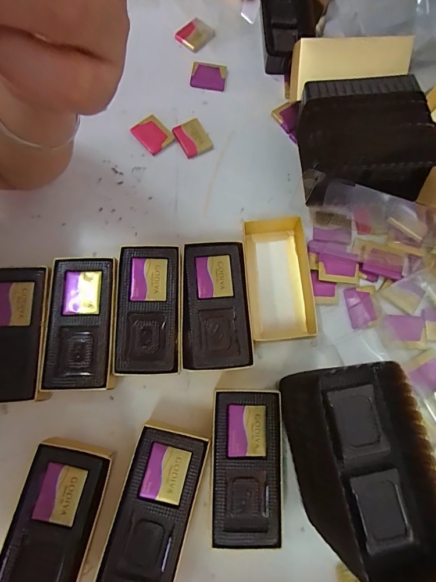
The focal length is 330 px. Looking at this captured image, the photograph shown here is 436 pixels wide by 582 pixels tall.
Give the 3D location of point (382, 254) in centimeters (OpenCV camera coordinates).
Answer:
(16.7, -3.8, 33.9)

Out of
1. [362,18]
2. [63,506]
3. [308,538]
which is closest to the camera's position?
[63,506]

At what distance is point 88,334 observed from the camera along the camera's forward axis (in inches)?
11.28

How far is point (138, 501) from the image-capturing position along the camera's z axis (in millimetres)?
256

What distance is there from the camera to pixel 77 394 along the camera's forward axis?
0.300 meters

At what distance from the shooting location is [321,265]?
333mm

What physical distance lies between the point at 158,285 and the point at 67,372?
0.104 meters

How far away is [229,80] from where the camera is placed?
15.91 inches

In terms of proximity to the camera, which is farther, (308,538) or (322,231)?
(322,231)

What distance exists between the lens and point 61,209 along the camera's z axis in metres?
0.344

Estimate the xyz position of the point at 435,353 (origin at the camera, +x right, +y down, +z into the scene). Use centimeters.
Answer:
(21.0, 6.0, 32.2)

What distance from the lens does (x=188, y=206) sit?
0.352m

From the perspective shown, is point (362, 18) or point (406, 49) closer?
point (406, 49)

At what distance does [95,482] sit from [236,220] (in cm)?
26.5

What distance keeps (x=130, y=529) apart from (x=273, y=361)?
17.7cm

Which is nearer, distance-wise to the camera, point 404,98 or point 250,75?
point 404,98

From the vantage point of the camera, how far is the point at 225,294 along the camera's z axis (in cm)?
29.8

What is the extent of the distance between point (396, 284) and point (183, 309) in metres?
0.215

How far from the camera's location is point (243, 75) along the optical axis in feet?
1.335

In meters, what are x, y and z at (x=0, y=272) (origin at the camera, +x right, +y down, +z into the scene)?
(-0.191, -0.017, 0.292)

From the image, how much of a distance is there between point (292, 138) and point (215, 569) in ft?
1.397

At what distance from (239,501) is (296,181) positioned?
0.315 meters

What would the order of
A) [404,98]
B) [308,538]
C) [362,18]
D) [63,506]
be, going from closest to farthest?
1. [63,506]
2. [308,538]
3. [404,98]
4. [362,18]
